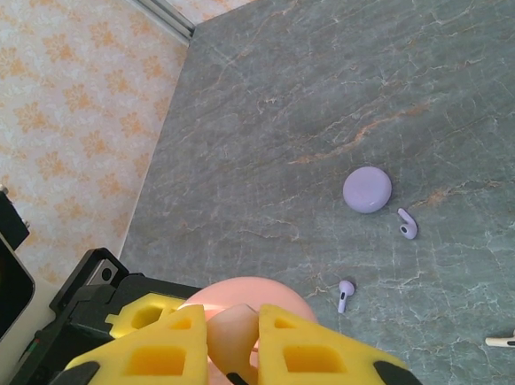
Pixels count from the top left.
If a plan requires the earbud at [409, 230] to be left of the gripper in the camera view, is that requirement met?
=> no
To tow the earbud at [409, 230] further from the centre of the photo, which side of it should the rope be tied to, right or left?
=> right
Does the round lilac case at [368, 187] come after or before the image centre in a left-to-right scan?
=> after
